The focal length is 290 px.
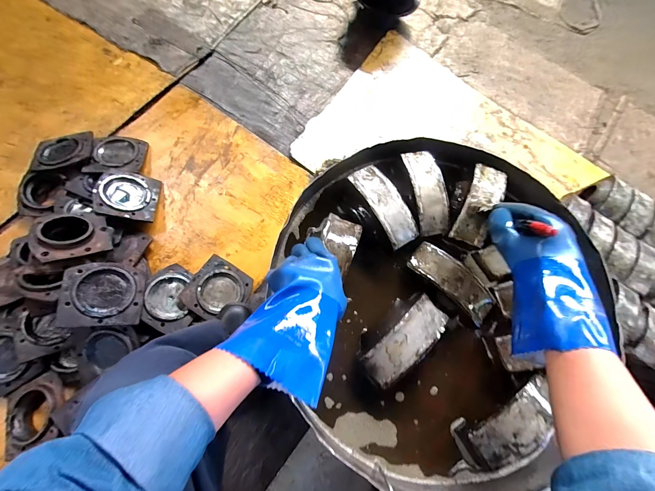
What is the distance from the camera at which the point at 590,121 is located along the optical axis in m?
1.145

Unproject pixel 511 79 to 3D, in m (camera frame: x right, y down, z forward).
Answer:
(0.747, -0.673, 1.186)

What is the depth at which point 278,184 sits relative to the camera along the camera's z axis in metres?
0.966

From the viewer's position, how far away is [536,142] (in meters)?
1.082

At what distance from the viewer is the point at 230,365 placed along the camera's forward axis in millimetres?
291

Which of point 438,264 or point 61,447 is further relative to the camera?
point 438,264

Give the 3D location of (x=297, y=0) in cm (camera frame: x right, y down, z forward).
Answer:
(-13.1, -105.6, 126.0)

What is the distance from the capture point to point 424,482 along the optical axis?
1.471 ft

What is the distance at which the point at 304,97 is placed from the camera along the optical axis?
42.96 inches

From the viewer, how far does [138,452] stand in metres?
0.228

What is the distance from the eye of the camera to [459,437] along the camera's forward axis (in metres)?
0.469

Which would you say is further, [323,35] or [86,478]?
[323,35]

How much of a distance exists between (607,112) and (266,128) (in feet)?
4.403

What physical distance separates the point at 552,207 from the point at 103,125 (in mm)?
1413

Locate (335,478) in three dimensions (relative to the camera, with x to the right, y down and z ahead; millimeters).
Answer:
(19, 570, 716)

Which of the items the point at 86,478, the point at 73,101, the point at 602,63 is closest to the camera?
the point at 86,478

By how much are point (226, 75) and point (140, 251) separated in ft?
2.410

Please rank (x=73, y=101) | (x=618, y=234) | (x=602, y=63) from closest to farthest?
(x=618, y=234), (x=73, y=101), (x=602, y=63)

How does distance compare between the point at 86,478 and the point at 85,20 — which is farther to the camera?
the point at 85,20

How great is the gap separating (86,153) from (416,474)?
1.322 meters

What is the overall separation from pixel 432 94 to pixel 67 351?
1.471m

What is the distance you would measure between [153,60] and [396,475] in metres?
1.508

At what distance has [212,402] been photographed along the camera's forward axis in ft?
0.894
